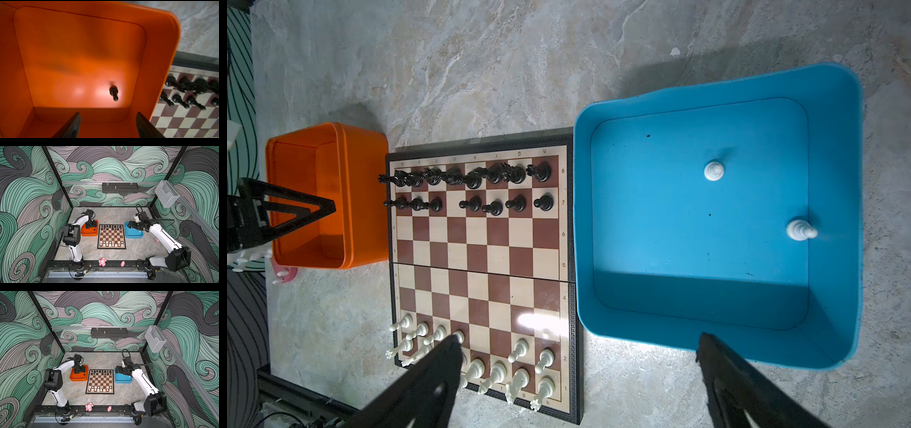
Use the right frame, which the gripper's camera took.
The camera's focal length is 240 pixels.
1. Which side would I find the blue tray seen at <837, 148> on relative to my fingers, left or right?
Right
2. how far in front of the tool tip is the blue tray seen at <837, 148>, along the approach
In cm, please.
9.9 centimeters
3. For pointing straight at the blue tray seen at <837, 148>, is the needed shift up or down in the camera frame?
Up
